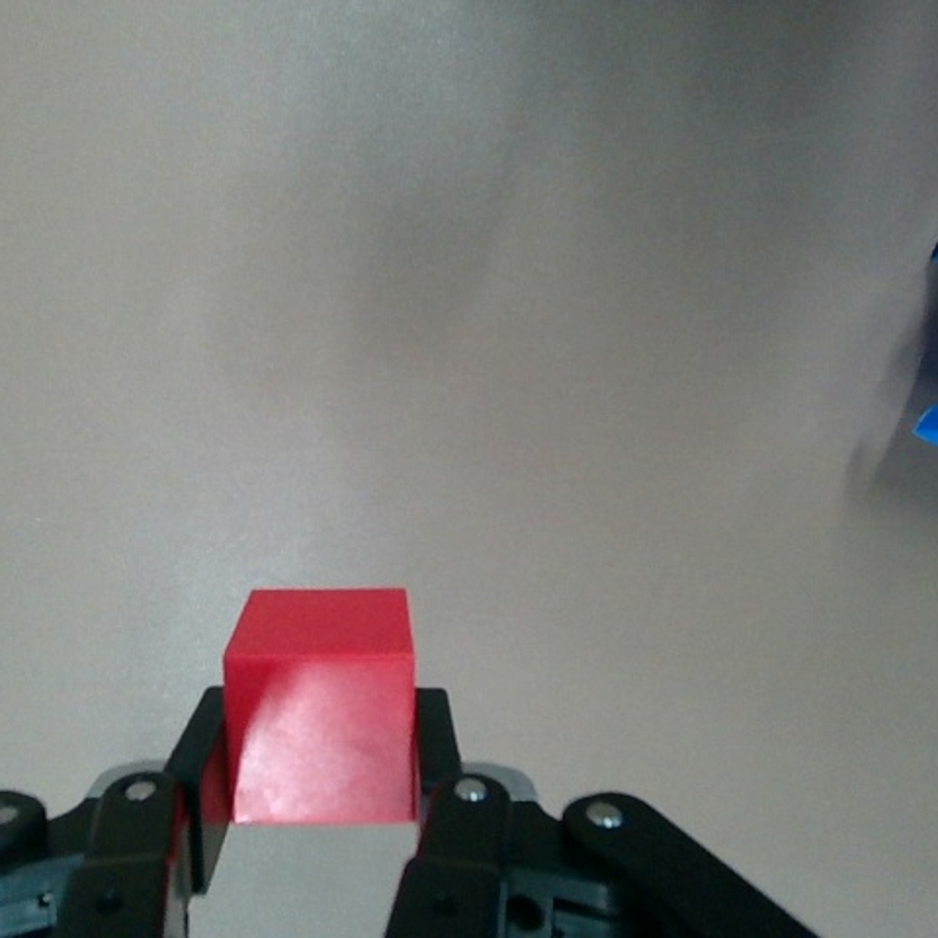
how wide the red cube is (meters)? No need to be exact. -> 0.03 meters.
For this image, determine the depth of the red cube. Use meters. No need to be exact. -> 0.14 meters.
